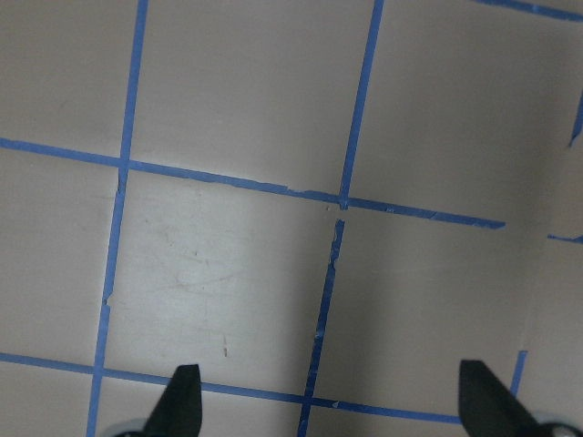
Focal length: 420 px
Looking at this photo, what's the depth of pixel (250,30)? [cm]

43.8

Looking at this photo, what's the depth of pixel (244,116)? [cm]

44.8

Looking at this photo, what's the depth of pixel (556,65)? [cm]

45.5

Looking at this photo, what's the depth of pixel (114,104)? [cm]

44.1

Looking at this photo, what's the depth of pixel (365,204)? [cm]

46.6

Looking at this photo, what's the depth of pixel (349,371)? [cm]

48.9

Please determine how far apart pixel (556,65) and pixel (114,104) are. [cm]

47.4

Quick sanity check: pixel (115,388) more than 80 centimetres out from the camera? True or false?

false

